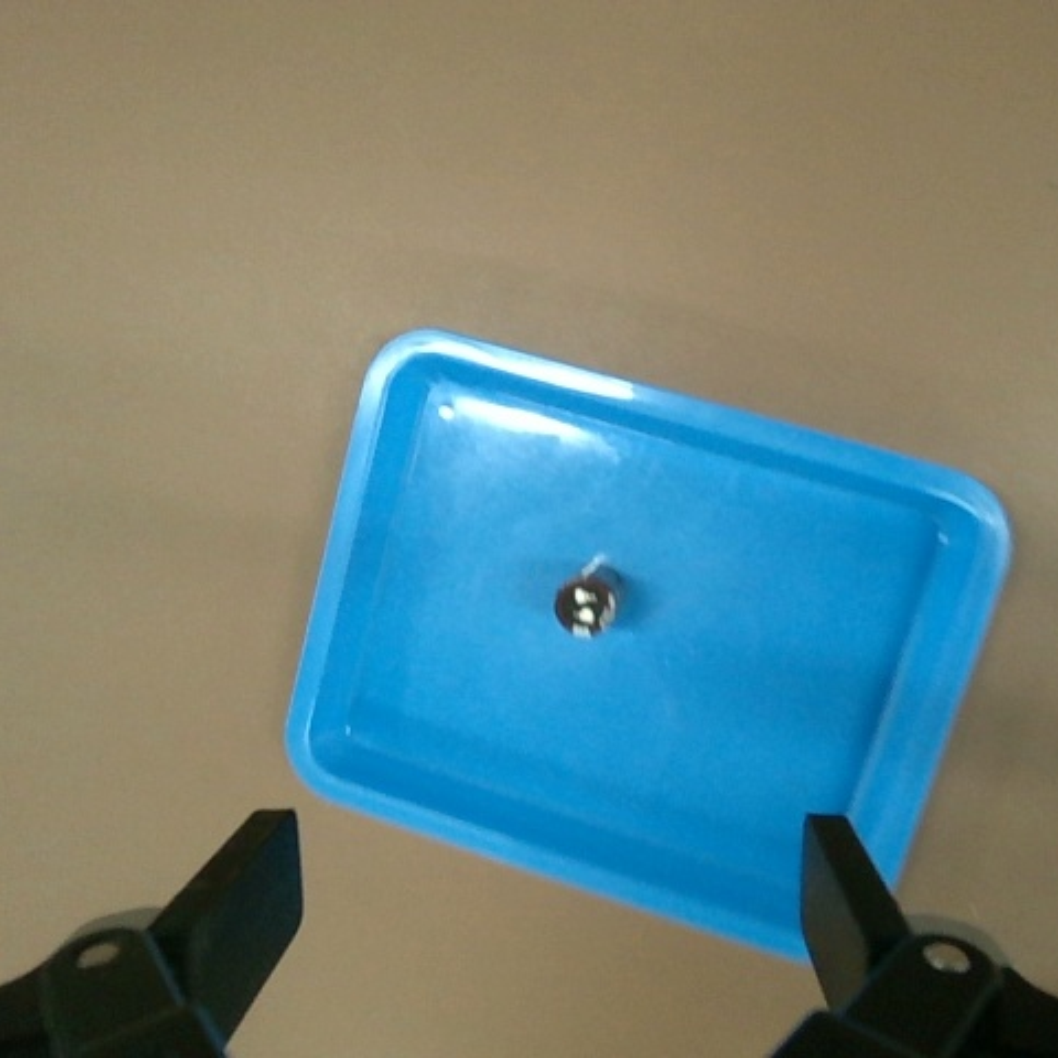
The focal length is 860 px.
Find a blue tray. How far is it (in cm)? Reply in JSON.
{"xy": [776, 677], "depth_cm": 46.0}
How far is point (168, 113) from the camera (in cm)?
47.2
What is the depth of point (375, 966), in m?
0.510
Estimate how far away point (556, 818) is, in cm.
47.8
